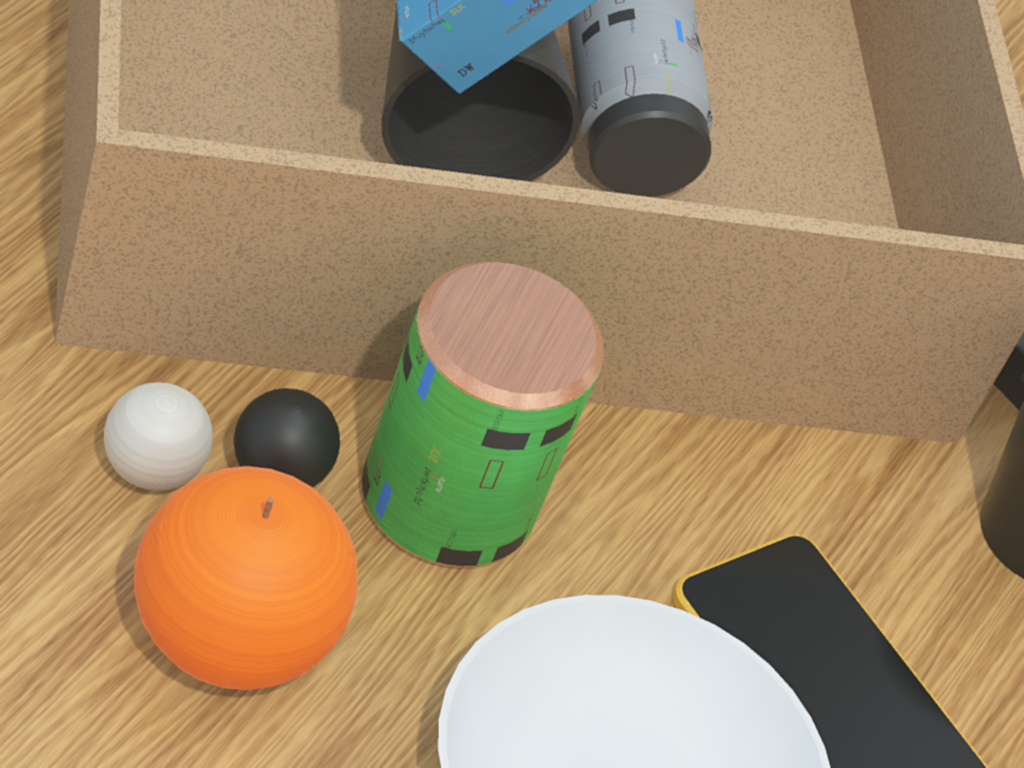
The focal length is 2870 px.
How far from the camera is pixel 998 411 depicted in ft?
4.250

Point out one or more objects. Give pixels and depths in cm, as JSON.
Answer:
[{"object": "can", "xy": [480, 413], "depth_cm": 108.4}]

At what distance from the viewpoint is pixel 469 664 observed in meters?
1.089

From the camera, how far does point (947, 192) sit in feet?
4.258

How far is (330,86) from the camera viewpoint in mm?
1317

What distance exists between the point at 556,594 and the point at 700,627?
6.7 centimetres

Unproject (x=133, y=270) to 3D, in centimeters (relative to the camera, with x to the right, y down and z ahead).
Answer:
(-15.2, -4.5, 115.1)

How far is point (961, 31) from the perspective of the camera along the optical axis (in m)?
1.302

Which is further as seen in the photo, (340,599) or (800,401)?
(800,401)

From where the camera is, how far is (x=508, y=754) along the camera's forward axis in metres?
1.100

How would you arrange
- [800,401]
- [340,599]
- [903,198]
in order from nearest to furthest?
[340,599] < [800,401] < [903,198]

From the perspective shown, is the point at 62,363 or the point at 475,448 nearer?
the point at 475,448

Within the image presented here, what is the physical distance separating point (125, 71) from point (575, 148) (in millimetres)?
210

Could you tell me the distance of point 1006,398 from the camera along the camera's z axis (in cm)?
130.2

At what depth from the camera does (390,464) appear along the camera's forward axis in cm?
113.4

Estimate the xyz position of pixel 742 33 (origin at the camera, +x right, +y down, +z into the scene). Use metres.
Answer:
(0.114, -0.173, 1.415)

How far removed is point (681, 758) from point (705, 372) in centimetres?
18.4

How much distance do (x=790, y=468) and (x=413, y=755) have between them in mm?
239
